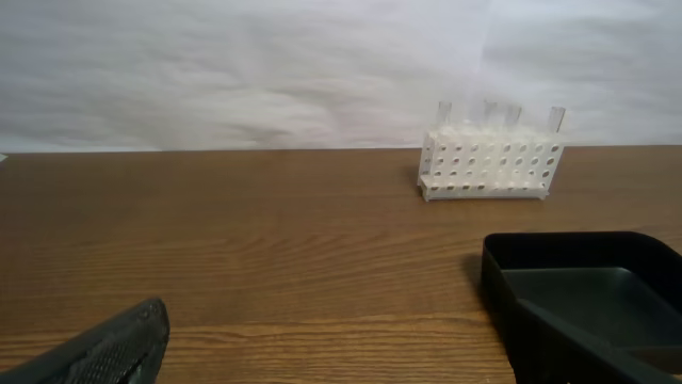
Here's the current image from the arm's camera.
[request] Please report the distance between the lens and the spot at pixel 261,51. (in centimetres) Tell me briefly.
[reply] 55 cm or so.
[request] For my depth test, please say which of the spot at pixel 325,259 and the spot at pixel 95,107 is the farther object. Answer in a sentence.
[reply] The spot at pixel 95,107 is the more distant one.
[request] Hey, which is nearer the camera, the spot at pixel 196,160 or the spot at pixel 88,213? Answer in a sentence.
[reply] The spot at pixel 88,213 is closer.
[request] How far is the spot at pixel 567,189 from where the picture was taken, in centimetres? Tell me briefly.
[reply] Estimated at 52 cm.
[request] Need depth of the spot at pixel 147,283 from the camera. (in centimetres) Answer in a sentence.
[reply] The depth is 34 cm.
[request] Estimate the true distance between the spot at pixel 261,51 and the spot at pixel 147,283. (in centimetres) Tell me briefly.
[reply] Just about 38 cm.
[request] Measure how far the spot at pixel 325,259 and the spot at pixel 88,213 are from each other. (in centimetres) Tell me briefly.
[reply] Roughly 32 cm.
